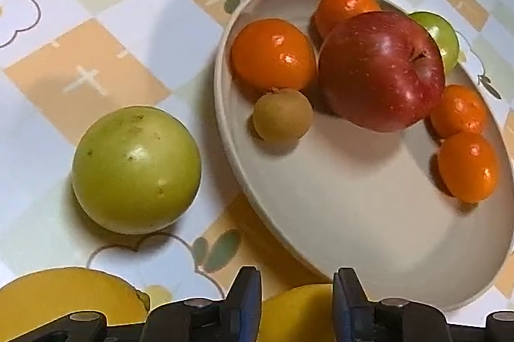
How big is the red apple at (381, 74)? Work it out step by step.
Real span ≈ 5.8 cm
Edge pixels: (381, 11), (381, 131)
Span in the image = 131 - 11 = 120 px
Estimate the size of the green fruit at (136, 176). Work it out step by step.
Real span ≈ 4.5 cm
Edge pixels: (136, 106), (136, 233)
Span in the image = 233 - 106 = 127 px
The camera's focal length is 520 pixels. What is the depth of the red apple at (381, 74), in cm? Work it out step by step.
Distance from the camera = focal length · real span / span in the image = 520 · 5.8 / 120 = 25.1 cm
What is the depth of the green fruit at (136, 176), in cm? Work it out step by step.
Distance from the camera = focal length · real span / span in the image = 520 · 4.5 / 127 = 18.4 cm
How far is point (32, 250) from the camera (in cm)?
17.2
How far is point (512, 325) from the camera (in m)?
0.094
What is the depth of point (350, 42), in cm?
23.5
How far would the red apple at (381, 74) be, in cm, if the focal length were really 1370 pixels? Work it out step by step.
Distance from the camera = focal length · real span / span in the image = 1370 · 5.8 / 120 = 66.2 cm
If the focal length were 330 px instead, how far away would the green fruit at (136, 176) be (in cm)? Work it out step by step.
Distance from the camera = focal length · real span / span in the image = 330 · 4.5 / 127 = 11.7 cm
